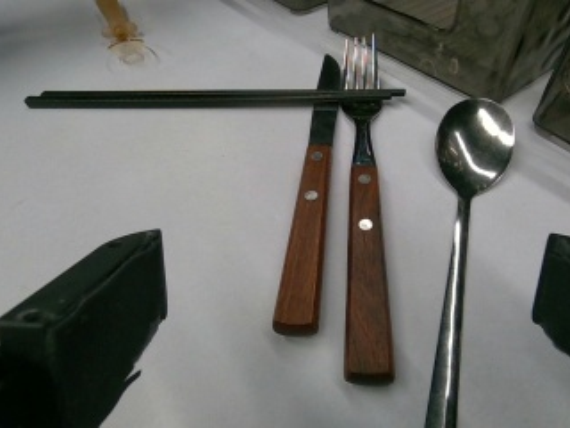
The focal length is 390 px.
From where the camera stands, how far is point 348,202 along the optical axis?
178mm

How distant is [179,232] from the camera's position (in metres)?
0.18

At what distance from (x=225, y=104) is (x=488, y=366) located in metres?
0.20

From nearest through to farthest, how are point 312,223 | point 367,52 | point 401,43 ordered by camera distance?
point 312,223 < point 401,43 < point 367,52

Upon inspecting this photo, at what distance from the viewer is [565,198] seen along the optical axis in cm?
16.3

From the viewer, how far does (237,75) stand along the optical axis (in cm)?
26.5

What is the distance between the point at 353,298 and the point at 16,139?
233 mm

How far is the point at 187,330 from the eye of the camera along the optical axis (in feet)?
0.49

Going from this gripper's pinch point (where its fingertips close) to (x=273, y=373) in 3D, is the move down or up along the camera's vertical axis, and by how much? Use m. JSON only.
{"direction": "down", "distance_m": 0.048}

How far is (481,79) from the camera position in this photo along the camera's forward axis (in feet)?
0.67

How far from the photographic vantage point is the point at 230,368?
13.7 centimetres

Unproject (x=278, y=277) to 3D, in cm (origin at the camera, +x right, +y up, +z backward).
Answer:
(-0.2, -2.6, -15.8)

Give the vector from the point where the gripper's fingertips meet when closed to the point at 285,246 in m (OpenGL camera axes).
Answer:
(-0.015, -0.008, -0.056)

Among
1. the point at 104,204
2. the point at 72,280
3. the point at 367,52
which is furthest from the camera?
the point at 367,52

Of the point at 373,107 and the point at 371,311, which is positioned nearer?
the point at 371,311

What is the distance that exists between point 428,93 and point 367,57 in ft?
0.17

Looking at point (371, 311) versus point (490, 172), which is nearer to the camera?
point (371, 311)

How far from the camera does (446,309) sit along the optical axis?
5.47 inches

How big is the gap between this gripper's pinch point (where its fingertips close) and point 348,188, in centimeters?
7.6

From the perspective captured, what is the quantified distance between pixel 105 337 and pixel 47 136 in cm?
22.4

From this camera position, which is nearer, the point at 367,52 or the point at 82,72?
the point at 367,52

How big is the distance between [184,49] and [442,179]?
223 millimetres

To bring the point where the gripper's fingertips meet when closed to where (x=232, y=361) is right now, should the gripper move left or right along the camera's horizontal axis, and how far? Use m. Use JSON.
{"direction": "left", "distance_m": 0.034}

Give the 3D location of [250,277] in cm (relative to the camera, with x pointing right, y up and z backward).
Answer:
(-1.4, -2.6, -16.0)

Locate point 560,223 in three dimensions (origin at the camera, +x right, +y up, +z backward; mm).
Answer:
(116, -4, -155)

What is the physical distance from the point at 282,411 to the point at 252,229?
0.08 m

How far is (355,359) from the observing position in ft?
0.41
